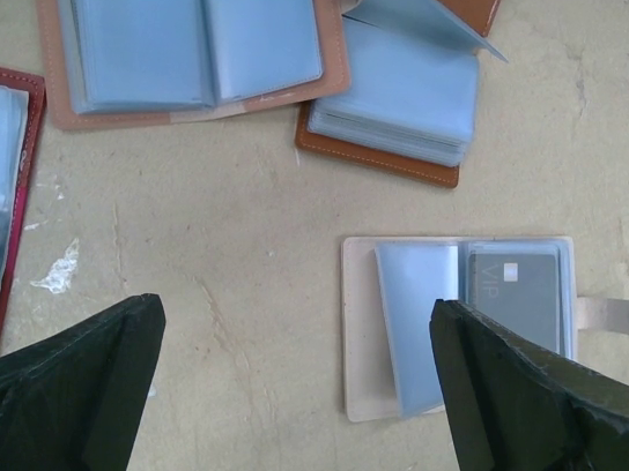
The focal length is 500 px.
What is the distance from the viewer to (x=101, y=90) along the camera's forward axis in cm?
24.3

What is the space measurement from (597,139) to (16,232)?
36.1cm

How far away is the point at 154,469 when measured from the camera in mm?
266

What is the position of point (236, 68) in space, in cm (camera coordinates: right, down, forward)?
(-4.1, -8.9, 26.4)

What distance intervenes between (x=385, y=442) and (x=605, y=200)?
0.220 meters

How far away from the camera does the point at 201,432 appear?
272 millimetres

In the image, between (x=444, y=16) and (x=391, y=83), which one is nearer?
(x=444, y=16)

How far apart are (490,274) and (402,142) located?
0.095m

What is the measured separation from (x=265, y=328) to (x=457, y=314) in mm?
172

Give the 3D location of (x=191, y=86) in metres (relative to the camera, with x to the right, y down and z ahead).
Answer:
(-0.064, -0.078, 0.259)

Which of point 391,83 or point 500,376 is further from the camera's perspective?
point 391,83

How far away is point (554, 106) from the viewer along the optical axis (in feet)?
1.084

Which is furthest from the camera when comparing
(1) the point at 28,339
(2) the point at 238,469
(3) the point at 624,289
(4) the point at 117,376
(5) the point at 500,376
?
(3) the point at 624,289

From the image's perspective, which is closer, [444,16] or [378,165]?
[444,16]

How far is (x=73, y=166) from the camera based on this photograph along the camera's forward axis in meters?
0.260

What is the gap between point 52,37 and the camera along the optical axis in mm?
249

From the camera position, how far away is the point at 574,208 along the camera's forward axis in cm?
33.2

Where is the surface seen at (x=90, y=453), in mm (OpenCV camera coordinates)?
(-46, 45, 104)

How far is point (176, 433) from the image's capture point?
0.269m

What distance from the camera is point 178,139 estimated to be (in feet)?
0.895

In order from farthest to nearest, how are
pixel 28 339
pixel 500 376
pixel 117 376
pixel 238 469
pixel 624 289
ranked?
pixel 624 289
pixel 238 469
pixel 28 339
pixel 117 376
pixel 500 376

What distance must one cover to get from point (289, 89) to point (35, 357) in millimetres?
196

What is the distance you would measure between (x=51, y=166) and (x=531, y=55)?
0.302m
